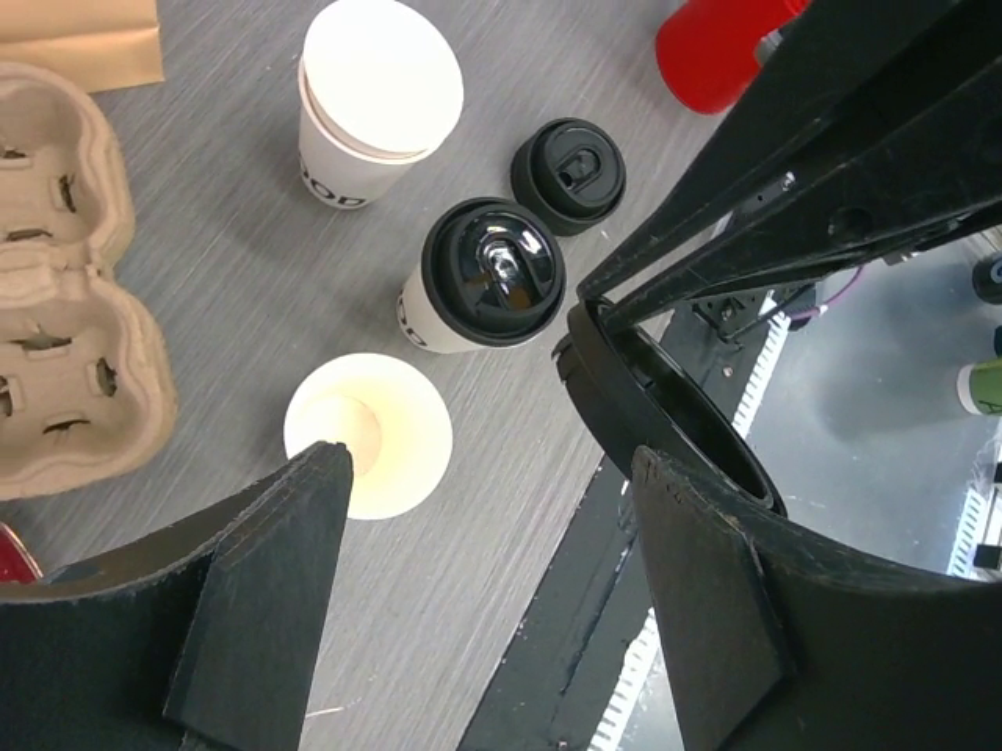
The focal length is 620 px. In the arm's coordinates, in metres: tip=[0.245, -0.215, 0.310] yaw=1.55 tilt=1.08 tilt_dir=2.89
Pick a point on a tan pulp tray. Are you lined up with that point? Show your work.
Tan pulp tray: at (88, 399)
Going straight down, the gripper lands at: (315, 468)
Gap right in the image ≈ -0.129 m
Gap up in the image ≈ 0.035 m
Image right, in the arm's axes = (cos(yaw), sin(yaw)) = (cos(1.55), sin(1.55)) = (0.021, 1.000)
Image up, in the arm's axes = (-sin(yaw), cos(yaw)) = (-1.000, 0.021)
Move = gap right × image right + gap up × image up = -0.129 × (0.021, 1.000) + 0.035 × (-1.000, 0.021) = (-0.038, -0.128) m
Target = tip + move = (0.245, -0.215) + (-0.038, -0.128) = (0.207, -0.343) m
Length of the move = √((-0.038)² + (-0.128)²) = 0.134 m
Lined up (within 0.02 m)? 0.134 ≥ 0.02, so no
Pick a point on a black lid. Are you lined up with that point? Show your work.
Black lid: at (569, 171)
Going straight down, the gripper lands at: (315, 468)
Gap right in the image ≈ 0.174 m
Gap up in the image ≈ 0.230 m
Image right, in the arm's axes = (cos(yaw), sin(yaw)) = (cos(1.55), sin(1.55)) = (0.021, 1.000)
Image up, in the arm's axes = (-sin(yaw), cos(yaw)) = (-1.000, 0.021)
Move = gap right × image right + gap up × image up = 0.174 × (0.021, 1.000) + 0.230 × (-1.000, 0.021) = (-0.226, 0.179) m
Target = tip + move = (0.245, -0.215) + (-0.226, 0.179) = (0.019, -0.036) m
Length of the move = √((-0.226)² + 0.179²) = 0.288 m
Lined up (within 0.02 m)? 0.288 ≥ 0.02, so no
